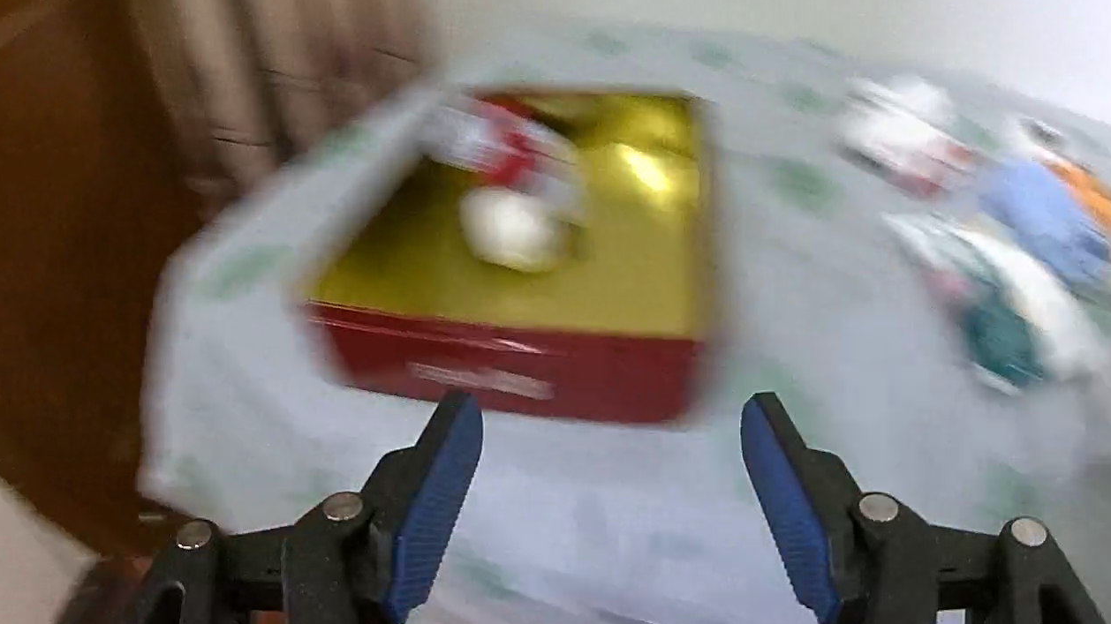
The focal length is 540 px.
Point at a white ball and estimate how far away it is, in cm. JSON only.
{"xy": [509, 228], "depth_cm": 27.3}
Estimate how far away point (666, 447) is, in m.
0.210
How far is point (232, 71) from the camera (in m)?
0.539
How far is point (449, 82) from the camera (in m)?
0.536
